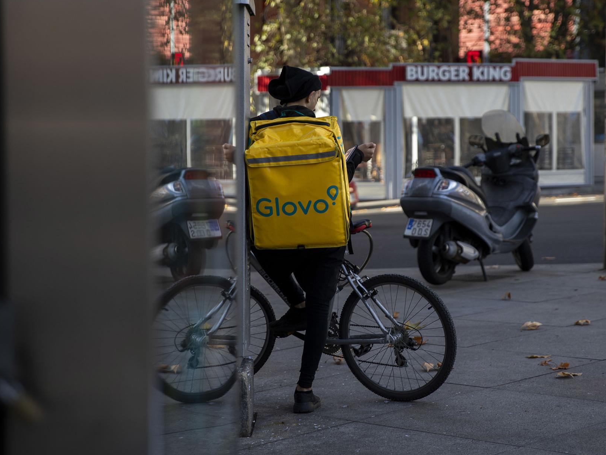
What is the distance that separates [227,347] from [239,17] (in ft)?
12.1

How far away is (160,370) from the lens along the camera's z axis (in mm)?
2209

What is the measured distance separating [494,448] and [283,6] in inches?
1617

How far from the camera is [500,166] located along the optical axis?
64.0ft

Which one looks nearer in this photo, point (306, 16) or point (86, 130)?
point (86, 130)

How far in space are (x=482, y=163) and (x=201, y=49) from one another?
54.2 feet

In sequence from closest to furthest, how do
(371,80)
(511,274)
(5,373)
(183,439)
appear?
(5,373)
(183,439)
(511,274)
(371,80)

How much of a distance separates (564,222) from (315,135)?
23207 millimetres

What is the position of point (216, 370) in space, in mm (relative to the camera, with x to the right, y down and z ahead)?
(-180, 298, 3754)

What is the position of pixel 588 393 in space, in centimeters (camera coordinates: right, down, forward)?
(147, 85, 920)

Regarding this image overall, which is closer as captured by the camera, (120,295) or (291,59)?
(120,295)

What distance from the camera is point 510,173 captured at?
19.7m

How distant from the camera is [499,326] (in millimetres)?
13266

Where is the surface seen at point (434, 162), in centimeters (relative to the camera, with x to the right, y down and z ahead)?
(364, -181, 4966)

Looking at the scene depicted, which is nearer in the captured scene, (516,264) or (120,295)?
(120,295)

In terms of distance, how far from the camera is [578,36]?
2493 inches

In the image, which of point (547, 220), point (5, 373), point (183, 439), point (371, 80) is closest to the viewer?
point (5, 373)

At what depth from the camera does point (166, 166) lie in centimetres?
234

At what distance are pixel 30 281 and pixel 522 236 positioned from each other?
17.0 m

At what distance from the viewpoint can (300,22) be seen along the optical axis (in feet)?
162

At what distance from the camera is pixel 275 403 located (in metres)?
9.30

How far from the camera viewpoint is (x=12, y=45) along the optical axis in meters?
1.87

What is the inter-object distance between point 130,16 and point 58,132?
15cm
